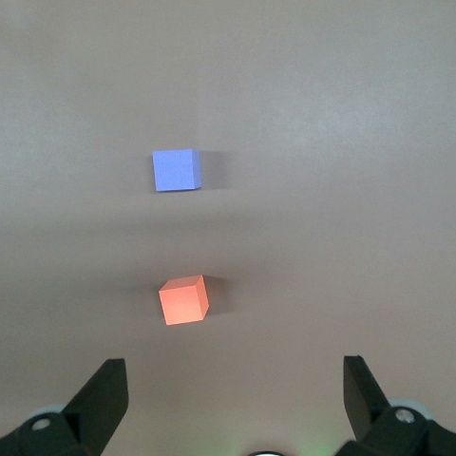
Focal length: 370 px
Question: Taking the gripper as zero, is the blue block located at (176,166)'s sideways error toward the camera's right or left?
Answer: left

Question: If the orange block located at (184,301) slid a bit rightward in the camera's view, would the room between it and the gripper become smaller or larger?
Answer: smaller

